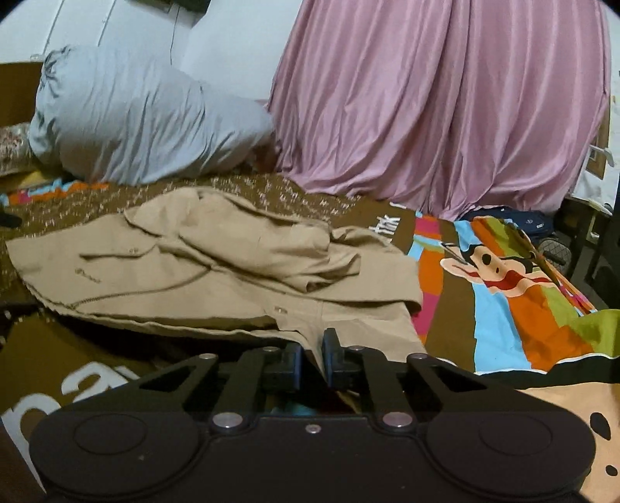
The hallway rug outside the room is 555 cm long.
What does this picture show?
A black gripper is in front of a beige garment spread on a bed with colourful bedding, with a pillow and a pink curtain behind it.

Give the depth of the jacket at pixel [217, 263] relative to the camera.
36.7 centimetres

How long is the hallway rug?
The hallway rug is 555 cm long.

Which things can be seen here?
Beige garment, patterned bedding, grey-blue pillow, pink curtain, black gripper

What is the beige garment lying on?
The beige garment is lying on the patterned bedding.

